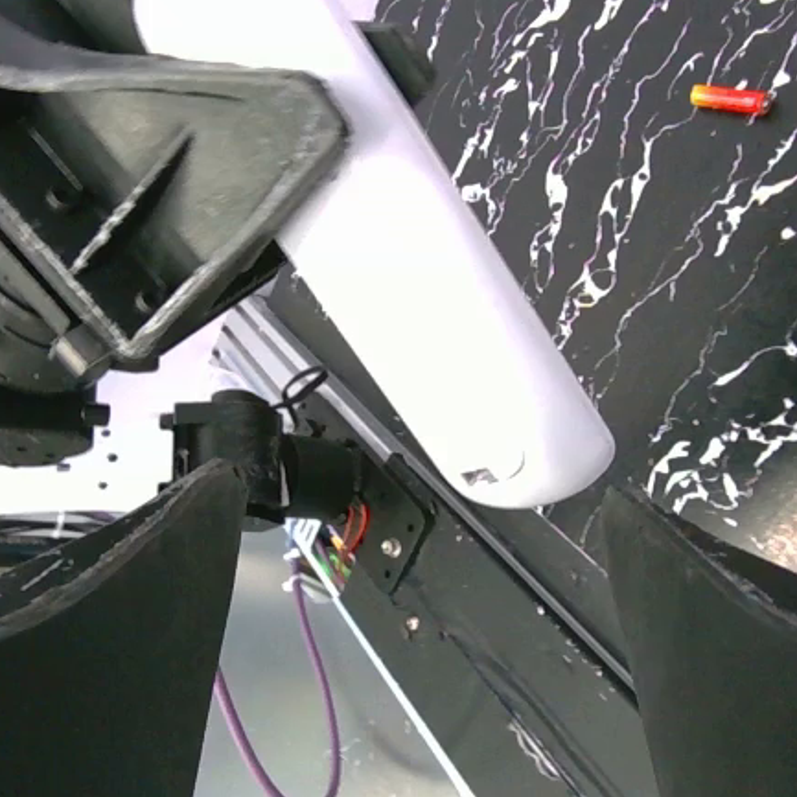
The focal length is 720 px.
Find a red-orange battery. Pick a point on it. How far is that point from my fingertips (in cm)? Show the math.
Where the fingertips would meet: at (416, 508), depth ≈ 14.9 cm
Red-orange battery: at (731, 100), depth ≈ 36.8 cm
Ahead = object depth − fingertip depth = 36.8 − 14.9 = 21.9 cm
Right of the fingertips ≈ 16.0 cm
Down from the fingertips ≈ -18.1 cm
Straight-line distance = √(ahead² + right² + down²) = √(21.9² + 16.0² + (-18.1)²) = 32.6 cm
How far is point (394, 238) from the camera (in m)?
0.14
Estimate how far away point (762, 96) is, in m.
0.35
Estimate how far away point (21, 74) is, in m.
0.14
